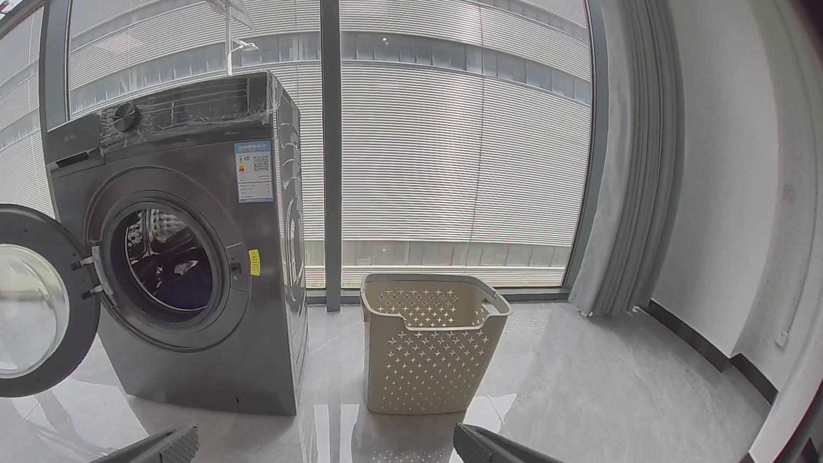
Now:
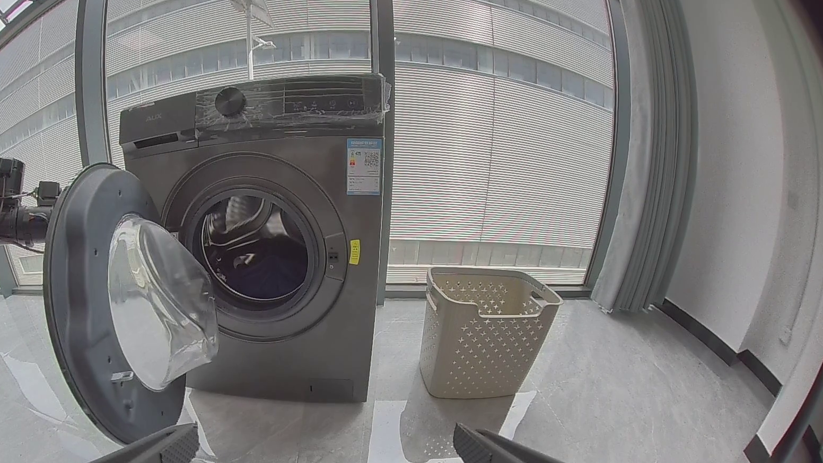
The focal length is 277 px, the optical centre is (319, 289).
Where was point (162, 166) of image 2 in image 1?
[79, 184]
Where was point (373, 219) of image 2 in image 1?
[271, 227]
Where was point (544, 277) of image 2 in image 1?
[518, 278]
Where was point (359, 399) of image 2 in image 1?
[290, 412]
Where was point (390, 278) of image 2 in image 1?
[349, 282]
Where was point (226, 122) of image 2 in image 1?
[124, 138]
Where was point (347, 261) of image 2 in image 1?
[249, 272]
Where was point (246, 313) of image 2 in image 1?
[166, 324]
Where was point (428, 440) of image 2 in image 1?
[357, 459]
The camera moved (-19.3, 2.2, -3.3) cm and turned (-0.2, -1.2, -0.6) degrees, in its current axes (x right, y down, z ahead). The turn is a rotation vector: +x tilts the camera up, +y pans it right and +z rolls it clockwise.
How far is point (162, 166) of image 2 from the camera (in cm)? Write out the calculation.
Match in image 1: (79, 184)
Lens distortion: too large to triangulate
Depth ≈ 53.1 cm
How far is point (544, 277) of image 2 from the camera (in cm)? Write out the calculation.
Match in image 1: (518, 278)
Lens distortion: too large to triangulate
Depth ≈ 139.1 cm
